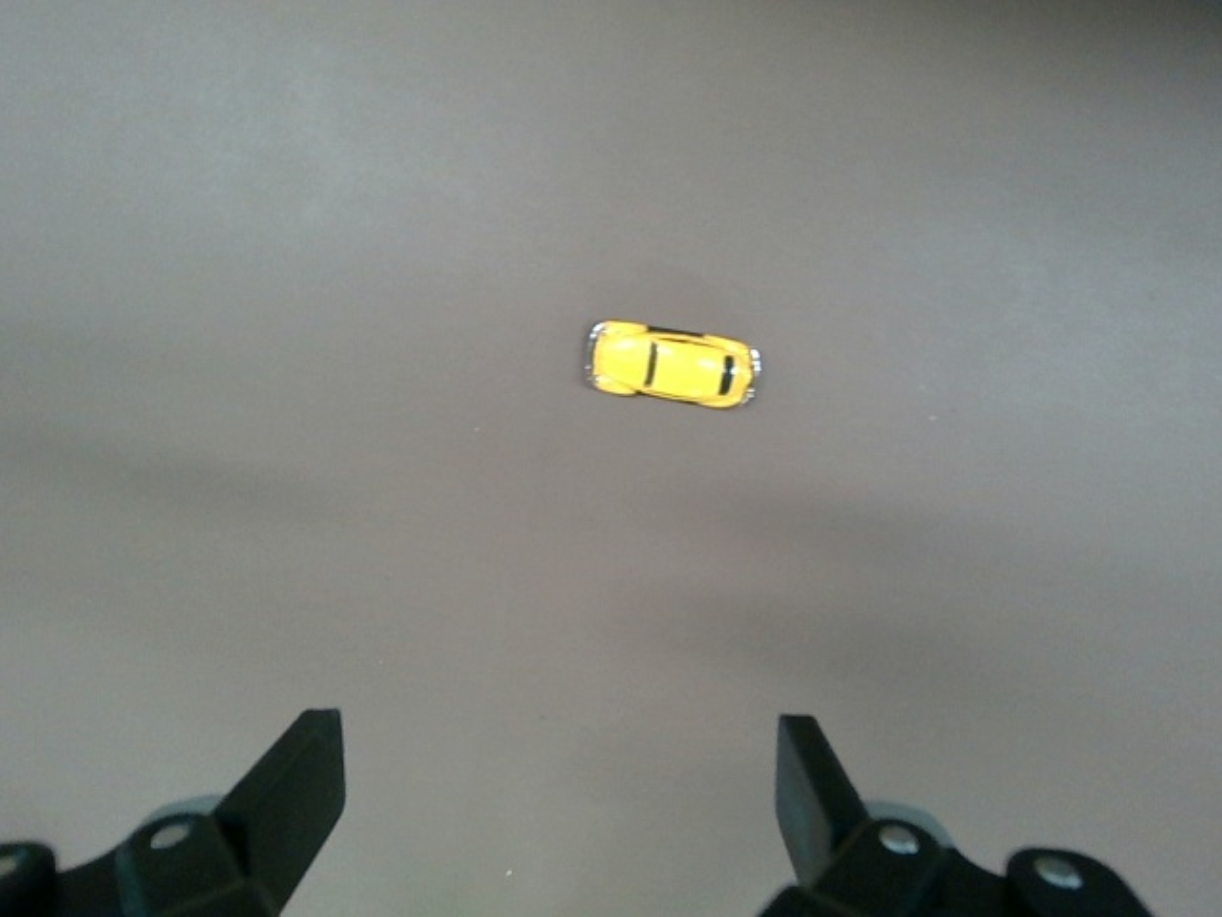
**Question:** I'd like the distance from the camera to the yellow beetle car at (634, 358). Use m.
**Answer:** 0.483 meters.

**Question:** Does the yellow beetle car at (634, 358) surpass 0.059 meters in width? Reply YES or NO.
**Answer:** NO.

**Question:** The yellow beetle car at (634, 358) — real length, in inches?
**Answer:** 4.6 inches.

